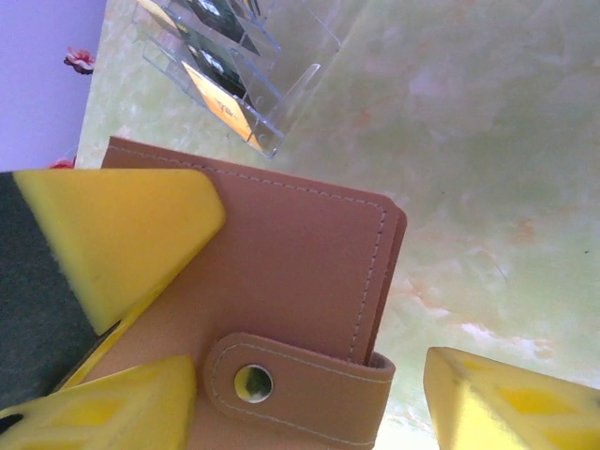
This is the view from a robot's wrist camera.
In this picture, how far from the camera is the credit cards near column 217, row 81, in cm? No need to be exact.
around 29 cm
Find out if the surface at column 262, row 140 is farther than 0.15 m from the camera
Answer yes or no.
yes
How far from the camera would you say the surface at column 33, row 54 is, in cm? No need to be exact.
around 52 cm
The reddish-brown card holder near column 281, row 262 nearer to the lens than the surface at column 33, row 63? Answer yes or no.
yes
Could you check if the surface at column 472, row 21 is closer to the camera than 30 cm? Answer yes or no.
yes
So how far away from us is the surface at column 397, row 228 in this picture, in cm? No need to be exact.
around 9 cm
